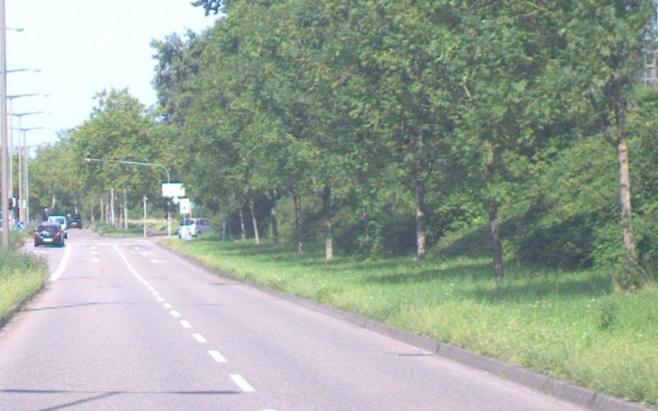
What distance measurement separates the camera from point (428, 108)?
59046 mm

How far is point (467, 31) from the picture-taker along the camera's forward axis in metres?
48.2

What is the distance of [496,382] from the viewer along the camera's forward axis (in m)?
31.1

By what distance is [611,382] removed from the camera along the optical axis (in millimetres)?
25411

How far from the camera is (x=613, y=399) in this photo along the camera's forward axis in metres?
25.1

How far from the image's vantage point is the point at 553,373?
29306 mm

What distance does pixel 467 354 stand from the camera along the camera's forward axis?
3544 cm
